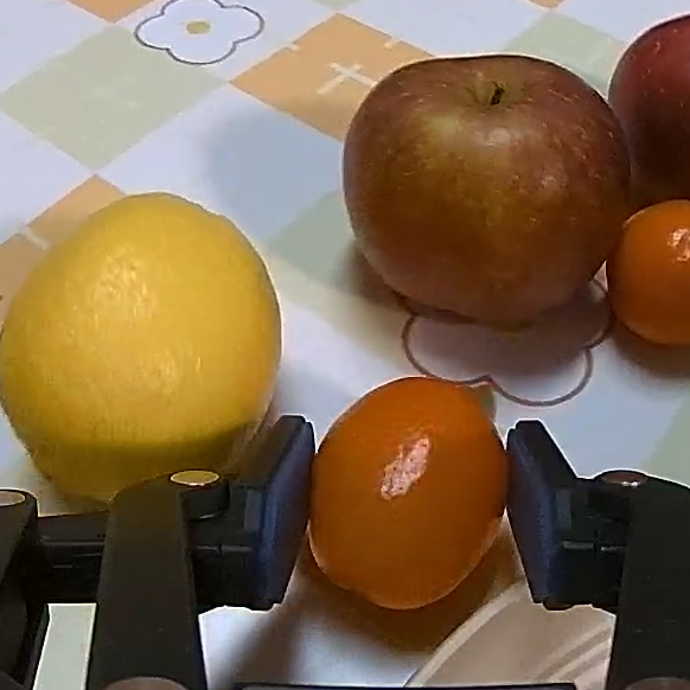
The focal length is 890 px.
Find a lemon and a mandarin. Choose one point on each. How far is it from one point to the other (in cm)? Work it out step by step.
Lemon: pixel (139, 342), depth ≈ 15.0 cm
Mandarin: pixel (409, 496), depth ≈ 14.3 cm
Gap in the image plane ≈ 5.3 cm
Depth gap = 15.0 - 14.3 = 0.7 cm
Distance = sqrt(gap in the image plane^2 + depth gap^2) = sqrt(5.3^2 + 0.7^2) = 5.3 cm
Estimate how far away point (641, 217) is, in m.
0.211
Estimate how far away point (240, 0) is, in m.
0.310
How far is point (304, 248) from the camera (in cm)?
23.3
